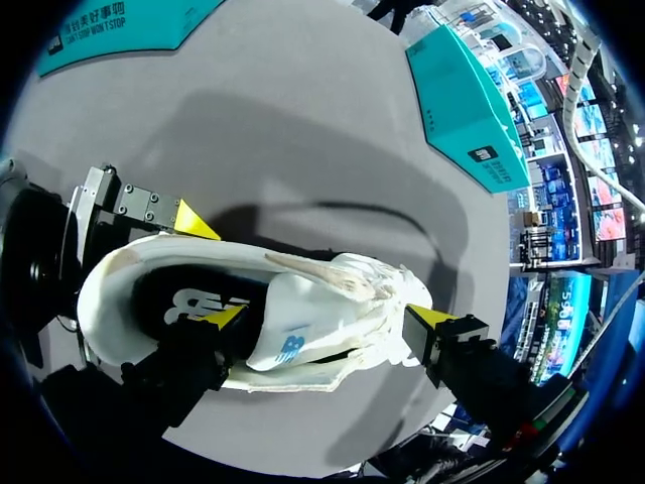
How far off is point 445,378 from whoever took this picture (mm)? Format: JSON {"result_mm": 63}
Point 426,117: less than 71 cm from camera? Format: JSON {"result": true}
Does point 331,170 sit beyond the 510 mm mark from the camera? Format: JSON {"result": false}
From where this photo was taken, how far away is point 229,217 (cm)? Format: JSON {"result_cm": 17.1}
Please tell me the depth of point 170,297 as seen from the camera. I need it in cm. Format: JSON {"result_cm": 10.5}
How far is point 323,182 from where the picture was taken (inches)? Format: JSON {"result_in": 8.6}
